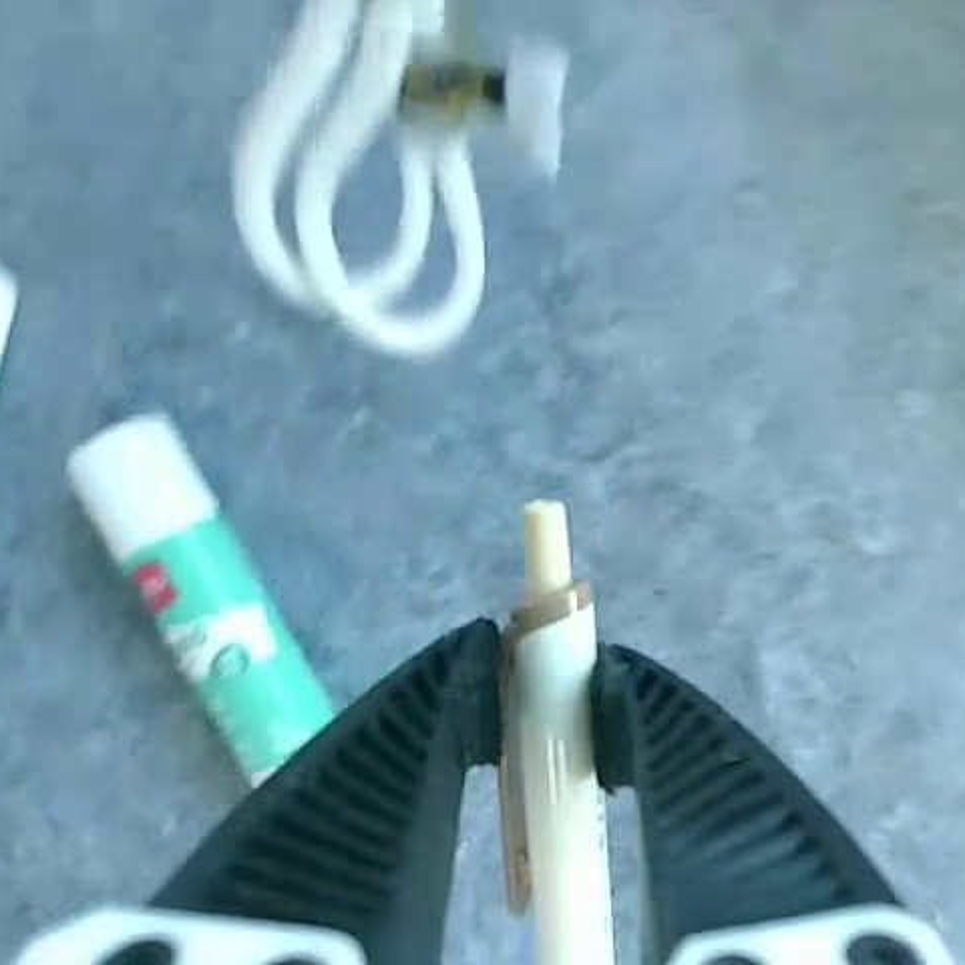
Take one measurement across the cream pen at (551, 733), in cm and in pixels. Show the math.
Real span ≈ 1.2 cm
Edges: (503, 736), (591, 731)
Span in the image = √((591 − 503)² + (736 − 731)²) = 88 px
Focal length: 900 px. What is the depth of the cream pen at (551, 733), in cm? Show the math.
Distance from the camera = focal length × real span / span in the image = 900 × 1.2 / 88 = 12.3 cm
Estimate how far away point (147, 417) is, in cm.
18.9
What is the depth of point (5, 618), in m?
0.181
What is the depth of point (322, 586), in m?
0.193
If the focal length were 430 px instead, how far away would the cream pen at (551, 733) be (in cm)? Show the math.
Distance from the camera = focal length × real span / span in the image = 430 × 1.2 / 88 = 5.9 cm
